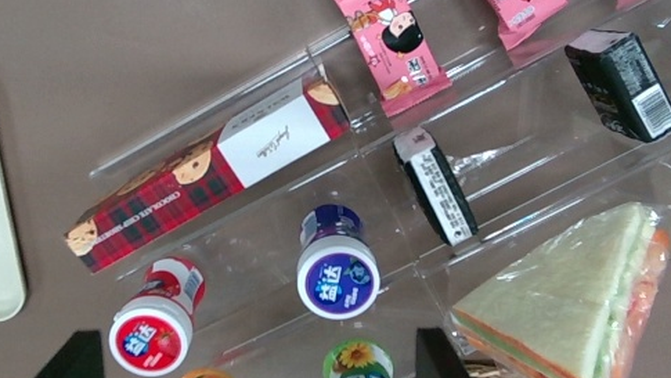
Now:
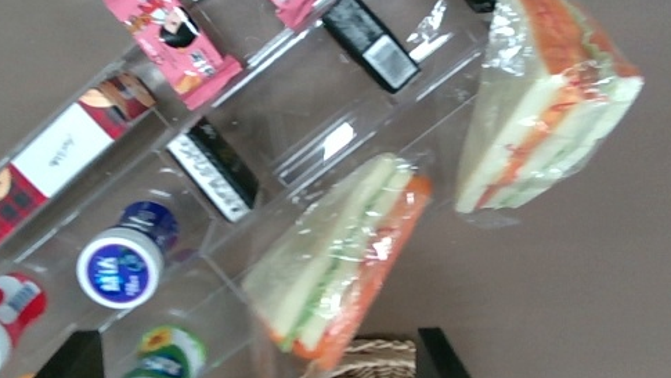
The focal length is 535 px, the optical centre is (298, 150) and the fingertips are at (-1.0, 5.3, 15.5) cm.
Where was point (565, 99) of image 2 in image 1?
out of view
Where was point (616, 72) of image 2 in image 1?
out of view
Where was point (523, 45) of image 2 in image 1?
out of view
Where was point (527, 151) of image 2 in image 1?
out of view
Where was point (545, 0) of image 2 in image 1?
out of view
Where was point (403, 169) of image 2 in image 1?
[653, 221]
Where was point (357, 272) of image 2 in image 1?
[626, 322]
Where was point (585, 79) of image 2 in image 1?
out of view
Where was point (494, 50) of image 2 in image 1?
out of view
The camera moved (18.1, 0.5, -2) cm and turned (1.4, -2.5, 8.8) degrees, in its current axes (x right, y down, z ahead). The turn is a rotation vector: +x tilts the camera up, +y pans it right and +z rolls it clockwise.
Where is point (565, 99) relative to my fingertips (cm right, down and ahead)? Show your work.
In image 1: out of view, so can't triangulate
Depth ~ 25.2 cm
Right of the camera = (x - centre x) * depth / focal length = (565 - 298) * 25.2 / 535 = 12.6 cm
Down from the camera = (y - centre y) * depth / focal length = (99 - 150) * 25.2 / 535 = -2.4 cm
Offset = (right, down, depth) - fingertips = (12.6, -2.4, 25.2) - (-1.0, 5.3, 15.5) = (13.6, -7.7, 9.7) cm
Between the fingers? no
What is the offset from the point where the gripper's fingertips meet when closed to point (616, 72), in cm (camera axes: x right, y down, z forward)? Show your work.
In image 1: out of view, so can't triangulate
Depth ~ 24.8 cm
Right of the camera ~ 14.9 cm
Down from the camera ~ -3.6 cm
Offset = (right, down, depth) - fingertips = (14.9, -3.6, 24.8) - (-1.0, 5.3, 15.5) = (15.9, -8.9, 9.3) cm
Between the fingers? no
